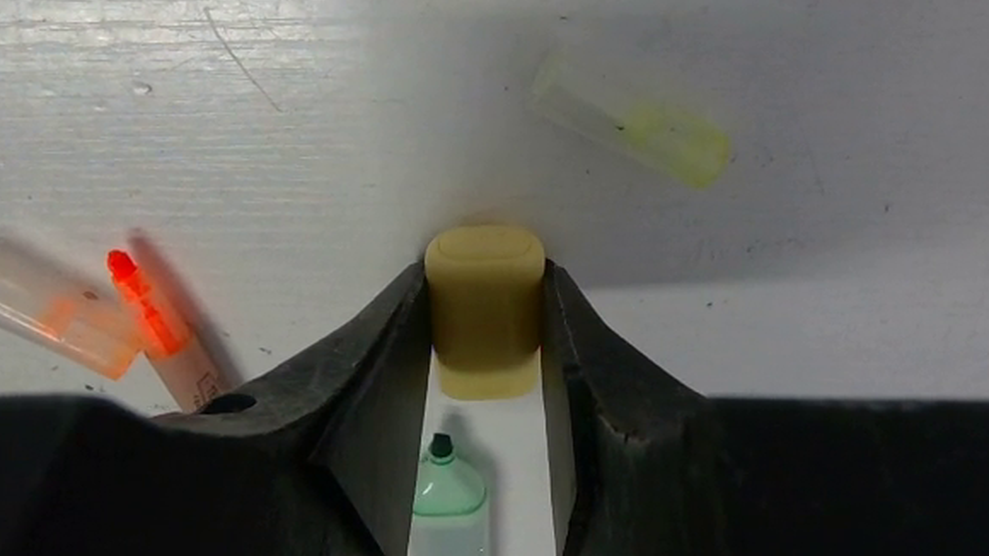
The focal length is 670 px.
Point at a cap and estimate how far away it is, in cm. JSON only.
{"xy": [5, 282], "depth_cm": 14.1}
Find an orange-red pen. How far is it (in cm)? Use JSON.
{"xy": [176, 353], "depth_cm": 14.9}
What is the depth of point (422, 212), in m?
0.141
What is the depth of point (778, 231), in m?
0.148
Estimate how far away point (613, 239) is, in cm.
14.7
